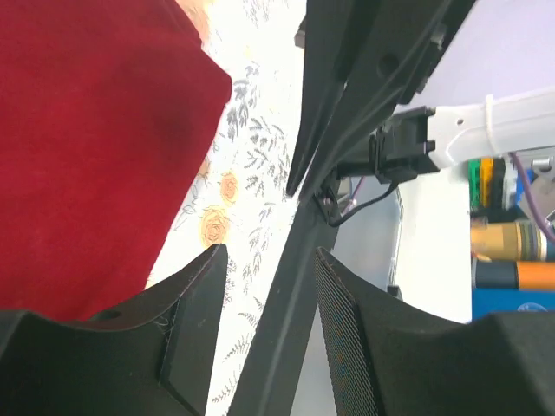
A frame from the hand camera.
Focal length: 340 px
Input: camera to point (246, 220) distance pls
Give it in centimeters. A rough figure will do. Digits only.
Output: 32
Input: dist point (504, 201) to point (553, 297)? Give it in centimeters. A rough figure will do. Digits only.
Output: 76
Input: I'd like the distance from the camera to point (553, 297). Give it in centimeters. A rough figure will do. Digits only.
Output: 202
